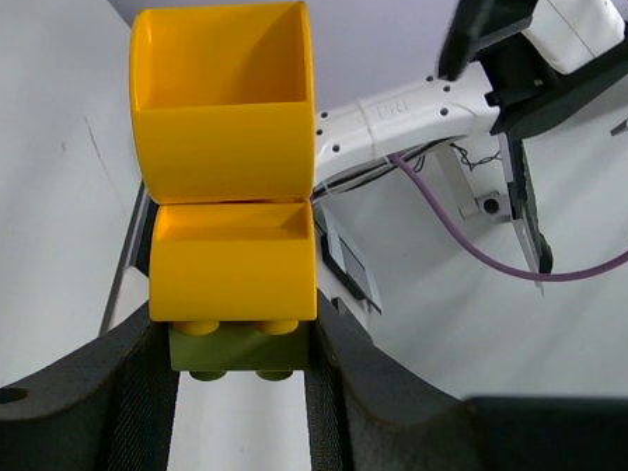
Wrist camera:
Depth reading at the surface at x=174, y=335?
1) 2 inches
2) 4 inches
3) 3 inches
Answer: 2
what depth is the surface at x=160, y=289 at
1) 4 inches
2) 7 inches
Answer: 1
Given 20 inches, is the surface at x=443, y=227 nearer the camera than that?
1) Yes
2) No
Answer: 2
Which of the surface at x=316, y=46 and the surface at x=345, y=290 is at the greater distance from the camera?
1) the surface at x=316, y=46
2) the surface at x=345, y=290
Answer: 2
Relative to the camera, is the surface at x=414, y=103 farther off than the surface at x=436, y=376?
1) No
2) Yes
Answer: 1
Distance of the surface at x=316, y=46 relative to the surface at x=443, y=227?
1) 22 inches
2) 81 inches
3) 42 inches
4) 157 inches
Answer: 1
